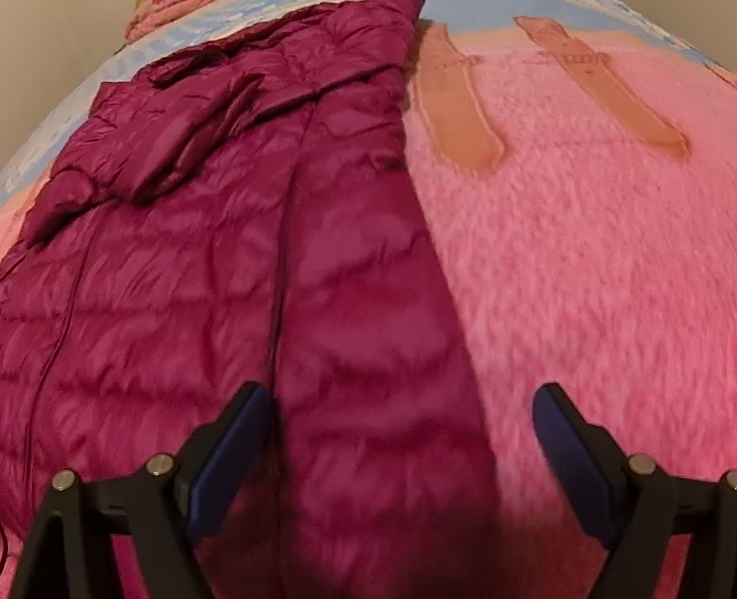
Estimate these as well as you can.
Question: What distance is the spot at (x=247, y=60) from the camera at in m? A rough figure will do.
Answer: The spot at (x=247, y=60) sits about 0.27 metres away.

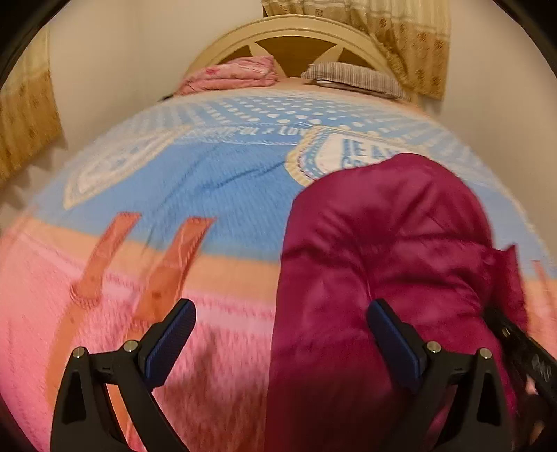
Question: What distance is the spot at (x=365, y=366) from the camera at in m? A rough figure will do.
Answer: The spot at (x=365, y=366) sits about 0.08 metres away.

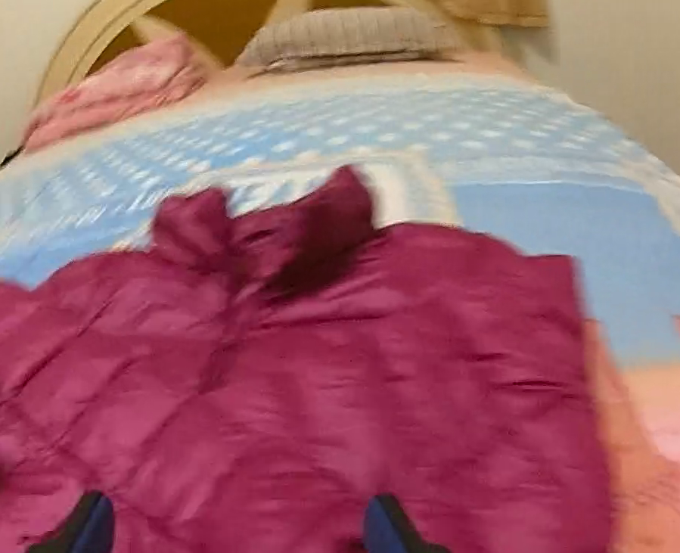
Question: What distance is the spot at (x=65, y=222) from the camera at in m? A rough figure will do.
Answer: The spot at (x=65, y=222) sits about 0.56 metres away.

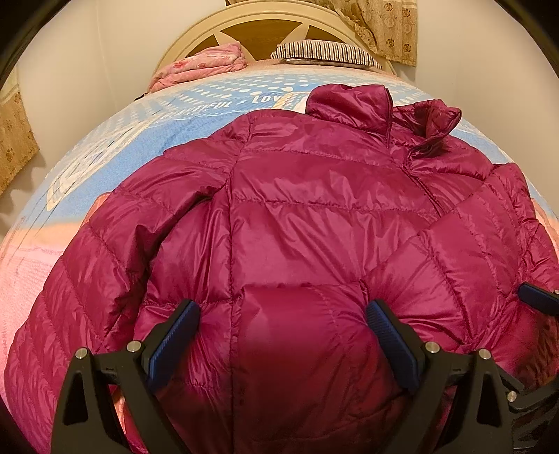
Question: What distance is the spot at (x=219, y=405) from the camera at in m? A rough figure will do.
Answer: The spot at (x=219, y=405) sits about 0.07 metres away.

